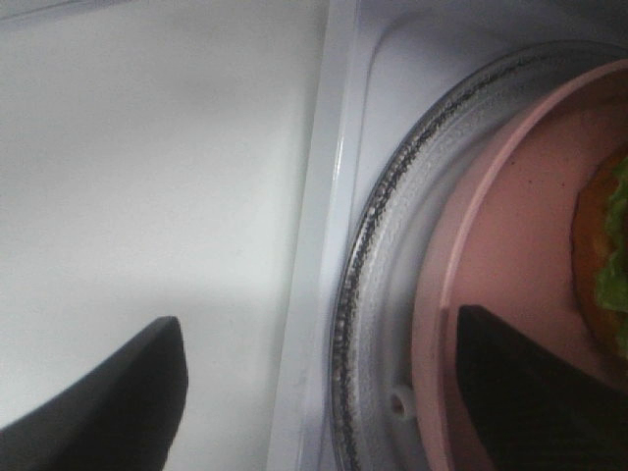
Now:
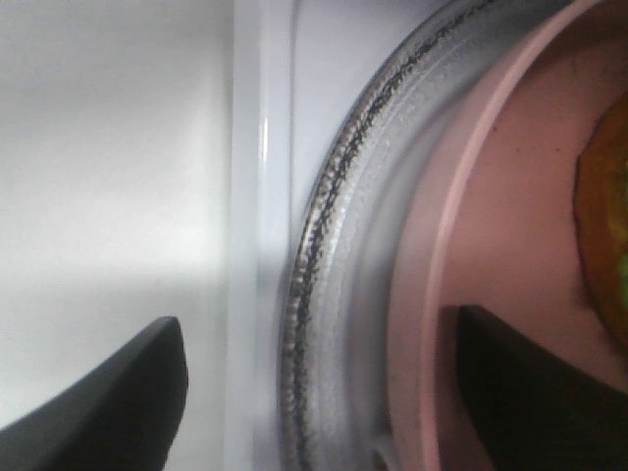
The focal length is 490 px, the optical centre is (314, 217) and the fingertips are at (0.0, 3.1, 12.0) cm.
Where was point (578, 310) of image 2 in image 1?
[566, 313]
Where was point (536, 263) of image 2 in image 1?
[535, 272]
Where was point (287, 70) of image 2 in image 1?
[361, 99]
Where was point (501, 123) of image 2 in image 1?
[519, 158]
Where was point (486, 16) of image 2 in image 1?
[515, 76]
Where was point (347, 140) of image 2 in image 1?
[400, 160]
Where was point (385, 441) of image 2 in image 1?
[403, 390]
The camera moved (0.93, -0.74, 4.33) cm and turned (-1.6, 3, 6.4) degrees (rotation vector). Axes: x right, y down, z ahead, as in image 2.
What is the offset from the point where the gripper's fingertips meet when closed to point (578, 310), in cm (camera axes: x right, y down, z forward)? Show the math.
Match in image 1: (566, 313)
Lens distortion: small
Without the rotation = (566, 313) rotated by (1.6, -3, -6.4) degrees = (541, 270)
Shift in y = 270 - 310 = -40 px
Pixels from centre = 270 - 217 = 53 px
Depth = (focal length × move down - pixels from centre × move ahead) / shift = (490 × (-0.74) - 53 × 4.33) / (-40) = (-362.6 - 229.49) / (-40) = -592.09 / (-40) = 14.8 cm
Right of the camera = (x - centre x) × depth / focal length = (578 - 314) × 14.8 / 490 = 8.0 cm
Down from the camera = (y - centre y) × depth / focal length = (310 - 217) × 14.8 / 490 = 2.8 cm
Offset = (right, down, depth) - fingertips = (8.0, 2.8, 14.8) - (0.0, 3.1, 12.0) = (8.0, -0.3, 2.8) cm
Between the fingers? no
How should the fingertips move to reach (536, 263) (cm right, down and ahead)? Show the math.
Match in image 1: (535, 272)
Lens distortion: small
Without the rotation = (535, 272) rotated by (1.6, -3, -6.4) degrees = (508, 234)
Shift in y = 234 - 263 = -29 px
Pixels from centre = 234 - 217 = 17 px
Depth = (focal length × move down - pixels from centre × move ahead) / shift = (490 × (-0.74) - 17 × 4.33) / (-29) = (-362.6 - 73.61) / (-29) = -436.21 / (-29) = 15.0 cm
Right of the camera = (x - centre x) × depth / focal length = (536 - 314) × 15.0 / 490 = 6.8 cm
Down from the camera = (y - centre y) × depth / focal length = (263 - 217) × 15.0 / 490 = 1.4 cm
Offset = (right, down, depth) - fingertips = (6.8, 1.4, 15.0) - (0.0, 3.1, 12.0) = (6.8, -1.7, 3.0) cm
Between the fingers? no
